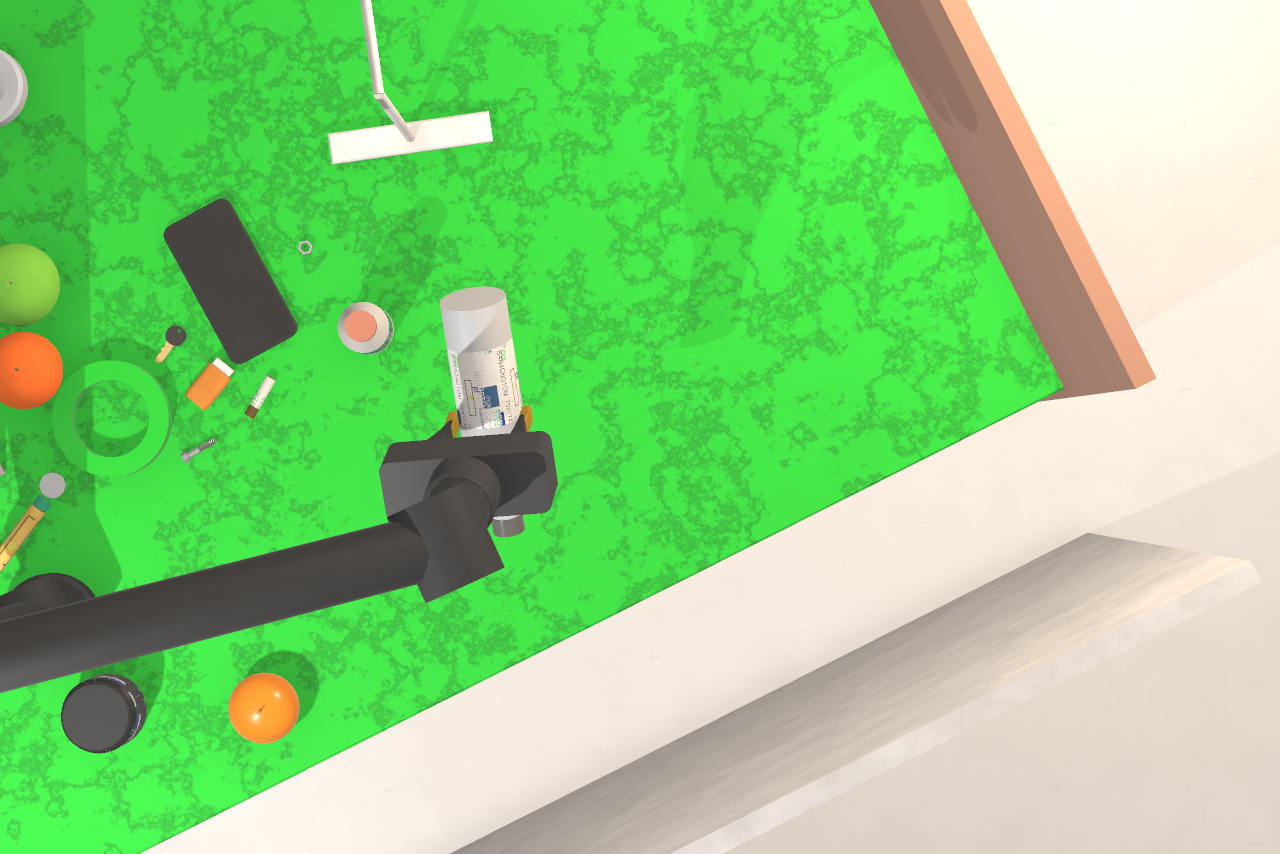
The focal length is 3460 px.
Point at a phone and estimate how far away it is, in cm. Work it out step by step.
Location: (230, 281)
Edges: (193, 213), (267, 349)
Size in pixels = sqrt((267 - 193)^2 + (349 - 213)^2) = 155 px
True size ≈ 15.3 cm
Distance = focal length * true size / size in pixels = 3460 * 15.3 / 155 = 341.5 cm
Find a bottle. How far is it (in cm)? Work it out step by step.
Location: (483, 371)
Edges: (471, 288), (493, 434)
Size in pixels = sqrt((493 - 471)^2 + (434 - 288)^2) = 148 px
True size ≈ 13.3 cm
Distance = focal length * true size / size in pixels = 3460 * 13.3 / 148 = 310.9 cm
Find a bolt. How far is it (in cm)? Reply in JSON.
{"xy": [197, 450], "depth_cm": 340.4}
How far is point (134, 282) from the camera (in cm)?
341.3
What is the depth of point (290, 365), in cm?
341.2
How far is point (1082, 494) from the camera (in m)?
4.016
